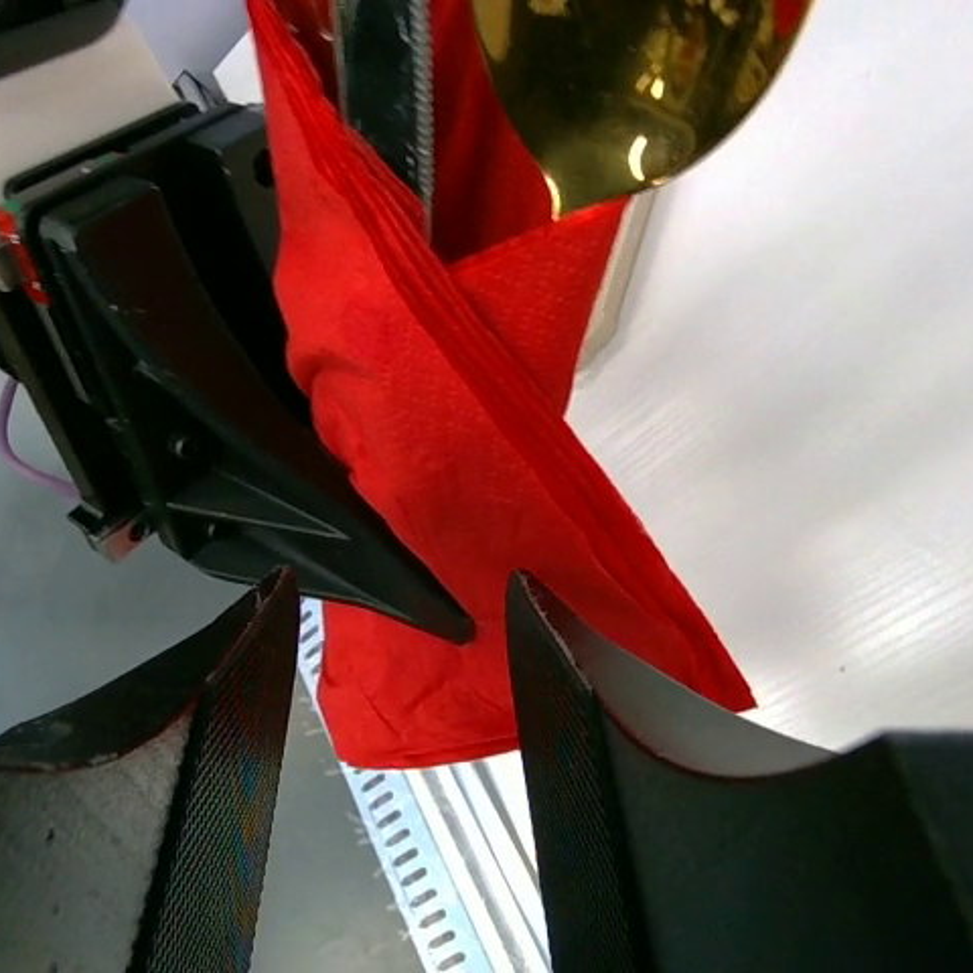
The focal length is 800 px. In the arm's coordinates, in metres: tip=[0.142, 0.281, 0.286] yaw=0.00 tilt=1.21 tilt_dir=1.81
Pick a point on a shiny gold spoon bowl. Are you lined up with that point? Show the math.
Shiny gold spoon bowl: at (619, 90)
Spot straight below the gripper: (471, 598)
Error right in the picture ≈ 0.060 m
Error up in the picture ≈ 0.050 m
Picture right, in the arm's axes = (cos(yaw), sin(yaw)) = (cos(0.00), sin(0.00)) = (1.000, 0.000)
Picture up, in the arm's axes = (-sin(yaw), cos(yaw)) = (0.000, 1.000)
Move = error right * picture right + error up * picture up = 0.060 * (1.000, 0.000) + 0.050 * (0.000, 1.000) = (0.060, 0.050) m
Target = tip + move = (0.142, 0.281) + (0.060, 0.050) = (0.202, 0.331) m
Length of the move = sqrt(0.060^2 + 0.050^2) = 0.078 m
Lined up (within 0.02 m)? 0.078 >= 0.02, so no
